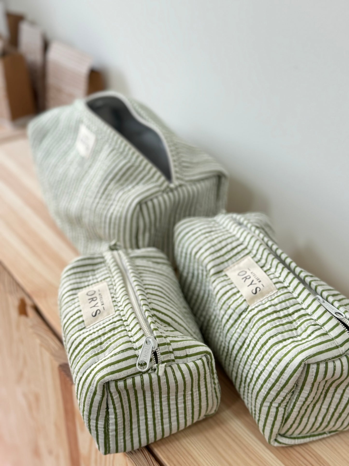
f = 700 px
Question: Estimate the camera's range to the cream fabric label at pixel <250, 280>. I need it in millimetres. Reply in plain English.
Answer: That's 637 mm.

Question: Estimate the striped toiletry bag at pixel <133, 348>'s real width, not how big it looks in the image. I need it in millimetres. Reply in plain English.
Answer: I'd put it at 114 mm.

